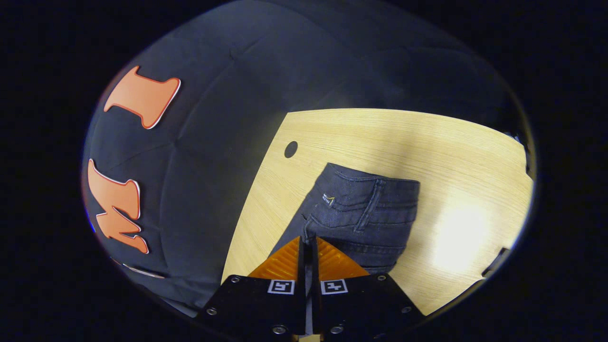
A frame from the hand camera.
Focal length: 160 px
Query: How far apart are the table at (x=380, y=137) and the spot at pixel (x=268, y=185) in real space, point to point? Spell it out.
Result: fourteen inches
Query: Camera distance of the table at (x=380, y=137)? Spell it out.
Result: ten inches
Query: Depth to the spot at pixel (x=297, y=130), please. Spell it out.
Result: eighteen inches
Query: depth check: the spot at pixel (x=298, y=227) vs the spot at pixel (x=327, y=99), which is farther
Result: the spot at pixel (x=327, y=99)
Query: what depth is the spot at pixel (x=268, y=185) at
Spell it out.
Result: eighteen inches
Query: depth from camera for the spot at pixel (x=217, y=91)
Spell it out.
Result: thirteen inches
